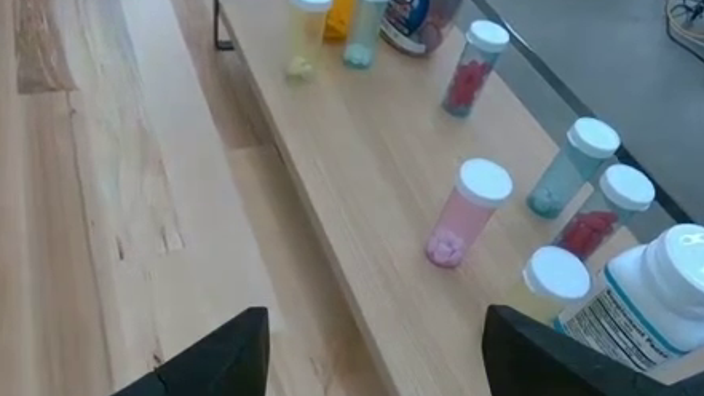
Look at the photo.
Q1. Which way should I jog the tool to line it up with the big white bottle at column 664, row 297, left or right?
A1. right

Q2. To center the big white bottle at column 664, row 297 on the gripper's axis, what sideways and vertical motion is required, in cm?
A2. right: 12.7 / down: 4.0

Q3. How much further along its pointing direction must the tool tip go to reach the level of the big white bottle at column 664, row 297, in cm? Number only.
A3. 9.5

